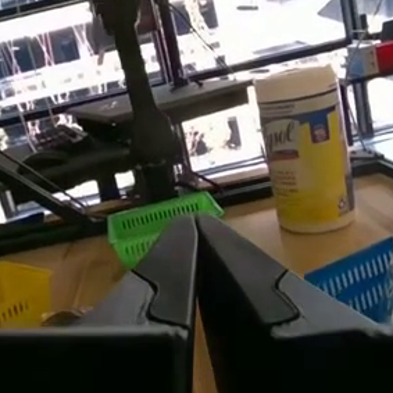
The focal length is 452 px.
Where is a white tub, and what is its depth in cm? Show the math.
Position in the image: (304, 149)
Edges: (294, 67), (317, 232)
Size in the image = sqrt((317 - 294)^2 + (232 - 67)^2) = 167 px
Physical size: about 21.3 cm
Distance = focal length * physical size / size in the image = 452 * 21.3 / 167 = 57.7 cm
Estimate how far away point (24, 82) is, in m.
3.48
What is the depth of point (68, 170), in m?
1.06
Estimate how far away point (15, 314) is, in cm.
48.4
